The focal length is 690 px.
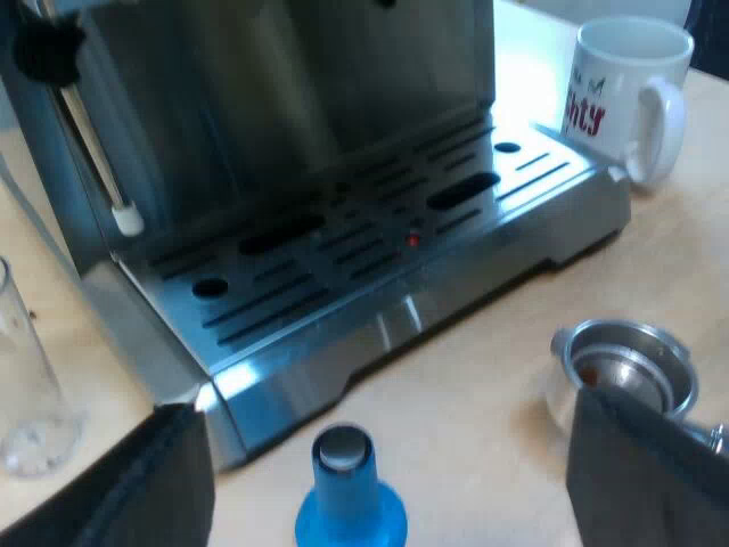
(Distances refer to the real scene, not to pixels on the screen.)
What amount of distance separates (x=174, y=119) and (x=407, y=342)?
181 millimetres

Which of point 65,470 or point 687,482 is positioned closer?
point 687,482

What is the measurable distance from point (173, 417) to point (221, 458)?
233mm

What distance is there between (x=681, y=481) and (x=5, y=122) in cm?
38.2

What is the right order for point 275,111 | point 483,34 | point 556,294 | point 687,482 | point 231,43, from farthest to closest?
point 483,34 → point 556,294 → point 275,111 → point 231,43 → point 687,482

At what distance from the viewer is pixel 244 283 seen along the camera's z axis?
14.62 inches

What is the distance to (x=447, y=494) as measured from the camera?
33.7cm

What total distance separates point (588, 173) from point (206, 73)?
0.24 m

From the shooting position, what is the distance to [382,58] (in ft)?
1.44

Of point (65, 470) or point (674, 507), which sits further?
point (65, 470)

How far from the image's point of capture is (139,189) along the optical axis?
37.9 centimetres

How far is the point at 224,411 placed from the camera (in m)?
0.32

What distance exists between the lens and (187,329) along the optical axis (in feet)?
1.13

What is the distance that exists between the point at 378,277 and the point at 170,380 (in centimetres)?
11.9

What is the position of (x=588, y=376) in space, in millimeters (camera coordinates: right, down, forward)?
(102, 41, 329)

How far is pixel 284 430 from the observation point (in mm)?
346

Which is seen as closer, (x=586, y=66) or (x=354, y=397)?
(x=354, y=397)

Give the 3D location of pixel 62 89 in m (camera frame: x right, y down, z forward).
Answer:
(-0.141, -0.091, 0.314)

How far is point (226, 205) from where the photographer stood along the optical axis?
0.42m

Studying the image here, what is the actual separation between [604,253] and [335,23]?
0.23m

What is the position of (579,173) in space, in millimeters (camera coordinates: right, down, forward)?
(130, -74, 439)

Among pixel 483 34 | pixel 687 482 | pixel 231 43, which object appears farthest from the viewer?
pixel 483 34

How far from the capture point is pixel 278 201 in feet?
1.41
